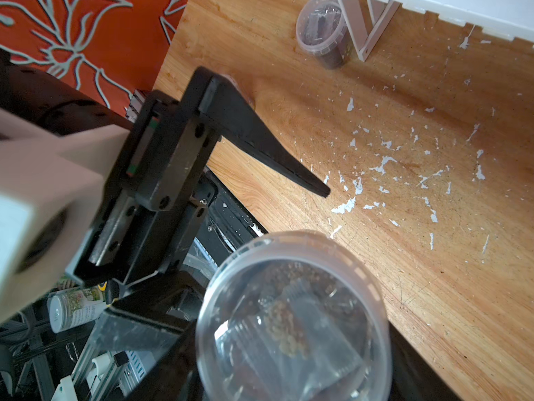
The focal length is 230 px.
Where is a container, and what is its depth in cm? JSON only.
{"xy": [323, 35], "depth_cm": 30.1}
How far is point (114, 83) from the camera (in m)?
0.595
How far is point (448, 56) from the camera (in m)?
0.283
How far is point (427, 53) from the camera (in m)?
0.294
